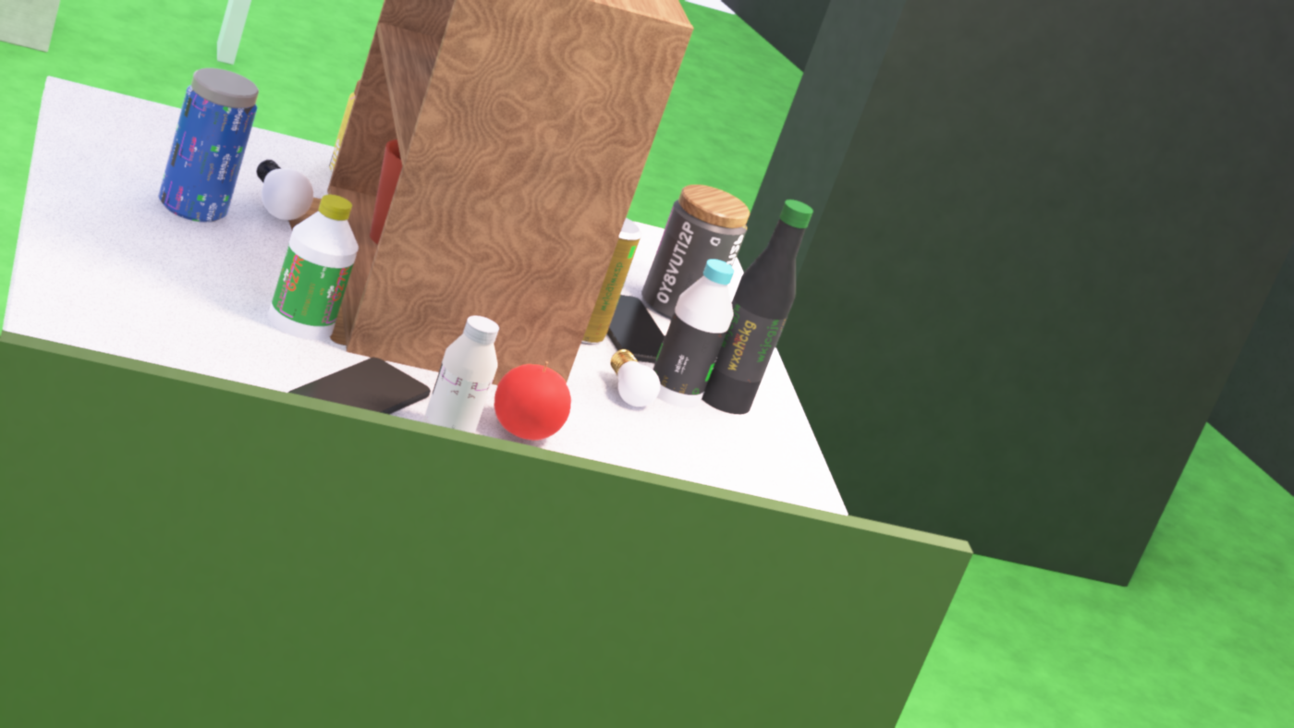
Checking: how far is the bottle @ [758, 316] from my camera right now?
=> 2.52 meters.
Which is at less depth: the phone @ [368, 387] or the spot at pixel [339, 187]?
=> The phone @ [368, 387] is the nearer one.
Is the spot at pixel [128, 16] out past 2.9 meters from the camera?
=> yes
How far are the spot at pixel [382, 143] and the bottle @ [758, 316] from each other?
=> 0.49 meters
